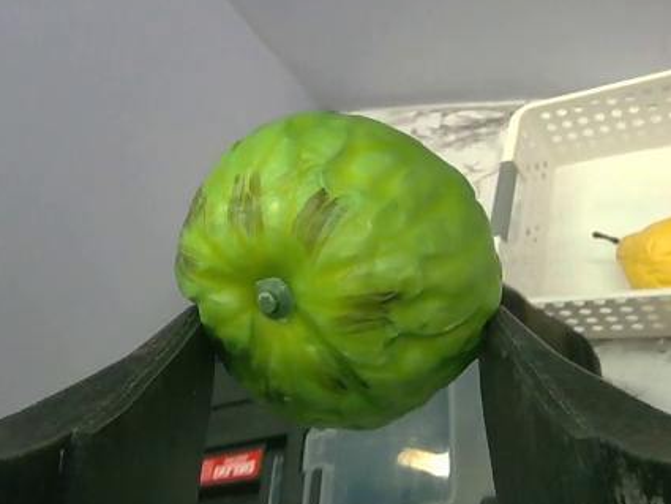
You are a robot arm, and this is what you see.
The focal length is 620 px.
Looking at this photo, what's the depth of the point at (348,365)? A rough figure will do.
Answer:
117 mm.
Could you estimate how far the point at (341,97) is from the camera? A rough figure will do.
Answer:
895 mm.
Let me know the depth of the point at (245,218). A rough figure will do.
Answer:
117 mm.
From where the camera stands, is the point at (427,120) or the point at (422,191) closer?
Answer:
The point at (422,191).
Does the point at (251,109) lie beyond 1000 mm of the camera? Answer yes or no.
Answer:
No.
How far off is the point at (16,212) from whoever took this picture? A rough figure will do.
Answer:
681 mm.
